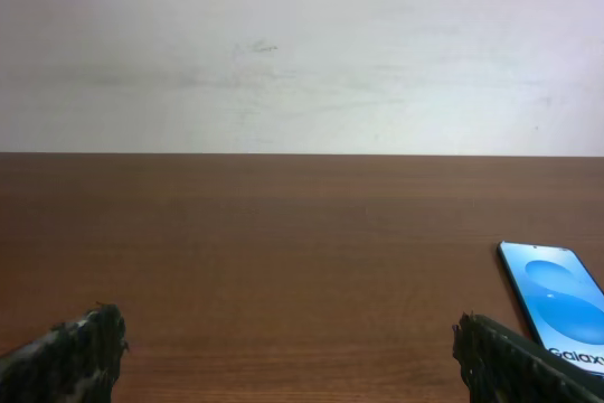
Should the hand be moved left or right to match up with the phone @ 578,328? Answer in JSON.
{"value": "right"}
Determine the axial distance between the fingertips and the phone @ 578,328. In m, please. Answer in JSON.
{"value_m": 0.151}
